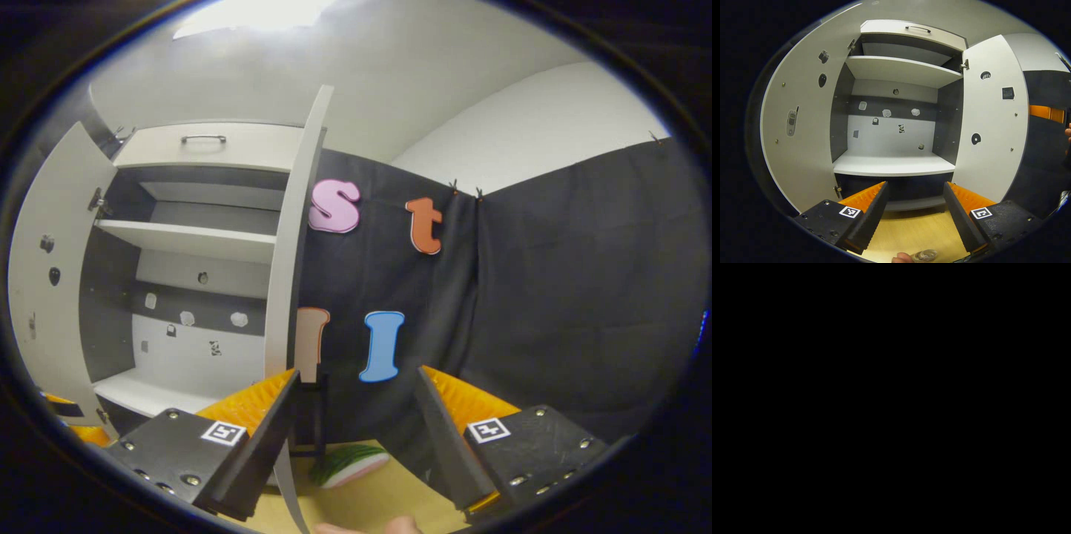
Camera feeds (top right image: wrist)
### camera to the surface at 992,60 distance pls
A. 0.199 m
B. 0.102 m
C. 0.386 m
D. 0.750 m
A. 0.199 m

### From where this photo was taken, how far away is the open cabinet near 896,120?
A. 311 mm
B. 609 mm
B. 609 mm

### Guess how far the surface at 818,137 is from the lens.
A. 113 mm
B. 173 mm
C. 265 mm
C. 265 mm

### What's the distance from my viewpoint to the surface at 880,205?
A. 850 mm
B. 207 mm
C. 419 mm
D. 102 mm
D. 102 mm

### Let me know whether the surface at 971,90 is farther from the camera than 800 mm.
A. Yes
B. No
B. No

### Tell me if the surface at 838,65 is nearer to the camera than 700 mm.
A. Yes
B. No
A. Yes

